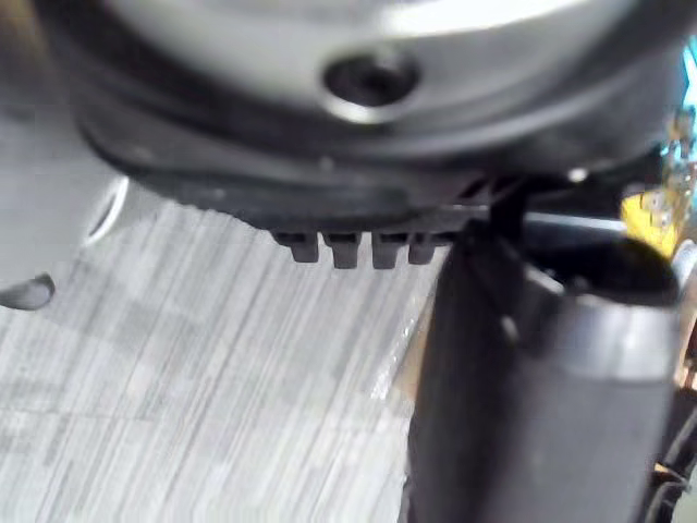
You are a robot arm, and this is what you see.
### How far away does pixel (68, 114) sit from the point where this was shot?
13.6 cm

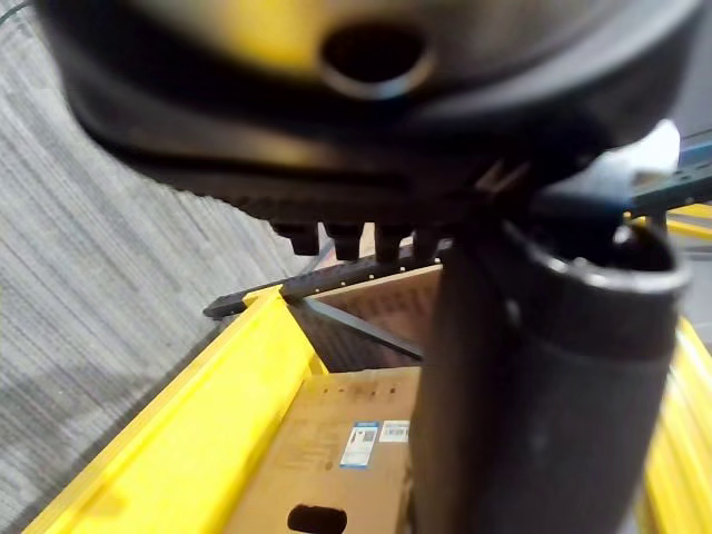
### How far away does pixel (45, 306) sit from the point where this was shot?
49.3 cm

